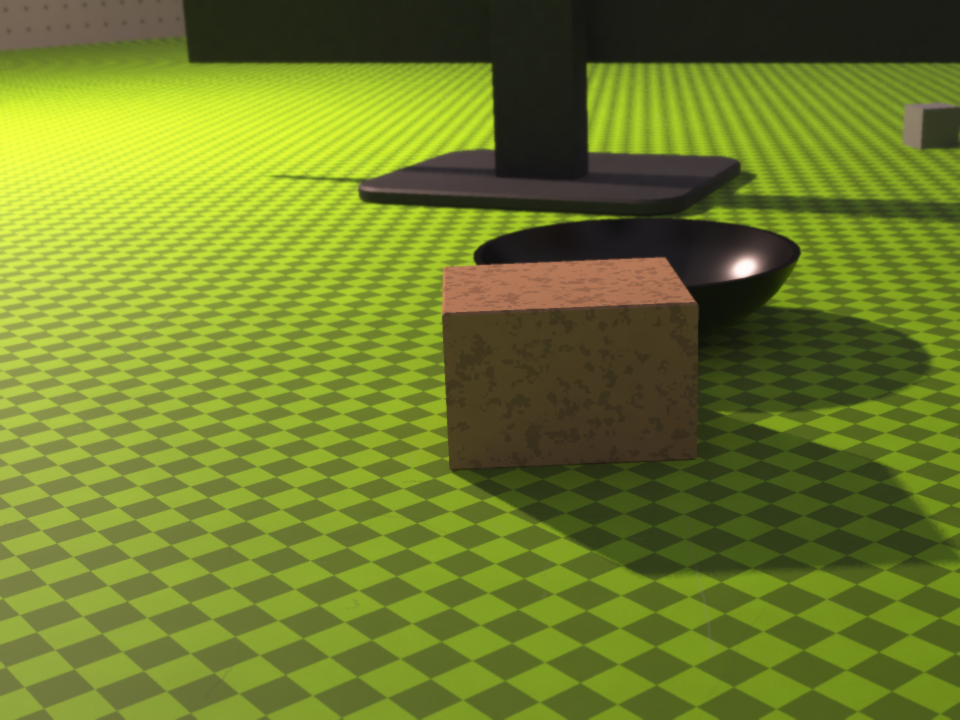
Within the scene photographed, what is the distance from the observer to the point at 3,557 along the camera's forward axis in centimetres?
36.5

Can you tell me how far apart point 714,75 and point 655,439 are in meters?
1.205

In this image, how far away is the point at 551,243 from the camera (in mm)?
598

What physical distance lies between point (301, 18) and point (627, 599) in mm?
685

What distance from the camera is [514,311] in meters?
0.398

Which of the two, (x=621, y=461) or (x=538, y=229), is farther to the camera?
(x=538, y=229)

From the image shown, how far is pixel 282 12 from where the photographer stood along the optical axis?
93.0cm

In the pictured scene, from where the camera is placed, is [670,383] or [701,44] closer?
[670,383]

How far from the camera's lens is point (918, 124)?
0.972 meters

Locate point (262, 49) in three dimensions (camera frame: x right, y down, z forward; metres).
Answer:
(-0.154, -0.220, 0.946)

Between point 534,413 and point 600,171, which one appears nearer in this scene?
point 534,413

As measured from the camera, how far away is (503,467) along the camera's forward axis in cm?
41.3

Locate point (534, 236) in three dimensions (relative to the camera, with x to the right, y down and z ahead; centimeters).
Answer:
(2.4, -5.5, 59.4)

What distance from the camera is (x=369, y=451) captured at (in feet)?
1.416

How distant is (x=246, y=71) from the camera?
184.5cm

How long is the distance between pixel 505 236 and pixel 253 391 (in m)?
0.144

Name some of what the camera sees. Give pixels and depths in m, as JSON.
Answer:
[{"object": "box", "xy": [569, 364], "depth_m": 0.403}]

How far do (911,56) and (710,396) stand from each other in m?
0.386
